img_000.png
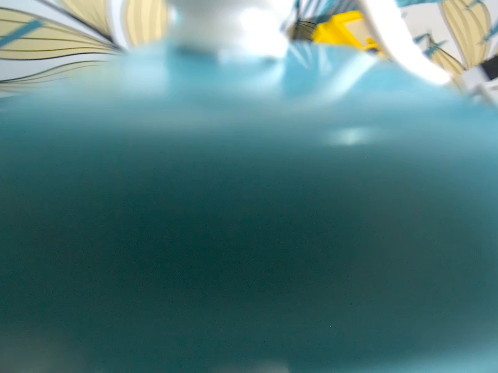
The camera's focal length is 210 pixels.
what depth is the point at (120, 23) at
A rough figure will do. 33 centimetres
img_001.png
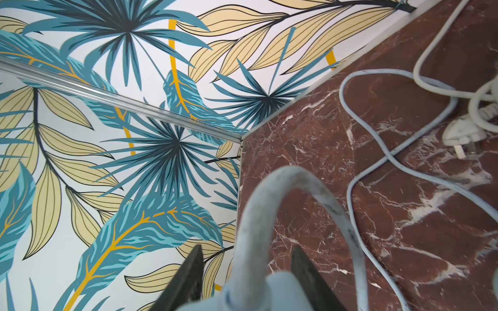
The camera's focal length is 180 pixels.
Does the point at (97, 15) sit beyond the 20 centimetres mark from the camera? yes
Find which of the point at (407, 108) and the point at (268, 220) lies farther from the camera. the point at (407, 108)
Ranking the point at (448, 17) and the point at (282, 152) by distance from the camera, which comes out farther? the point at (282, 152)
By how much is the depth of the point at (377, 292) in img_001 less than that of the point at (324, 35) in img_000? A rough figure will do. 20 centimetres
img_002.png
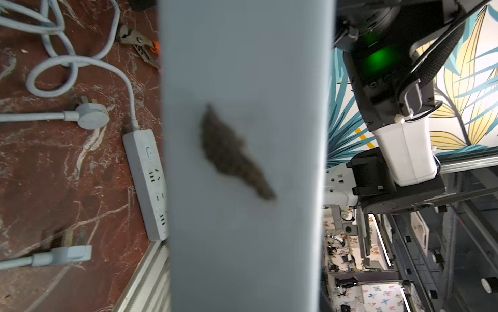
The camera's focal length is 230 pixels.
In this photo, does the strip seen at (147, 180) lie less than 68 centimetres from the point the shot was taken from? yes
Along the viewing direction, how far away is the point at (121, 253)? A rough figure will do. 35 centimetres
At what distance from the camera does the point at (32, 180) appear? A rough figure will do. 26 centimetres
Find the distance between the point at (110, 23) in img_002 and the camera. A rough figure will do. 40 centimetres
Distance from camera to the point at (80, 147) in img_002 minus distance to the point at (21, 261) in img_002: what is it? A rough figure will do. 8 centimetres
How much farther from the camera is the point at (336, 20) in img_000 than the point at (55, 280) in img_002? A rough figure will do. 21 centimetres
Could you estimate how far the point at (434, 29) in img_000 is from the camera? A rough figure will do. 49 centimetres
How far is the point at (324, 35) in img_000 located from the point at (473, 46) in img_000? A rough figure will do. 32 centimetres
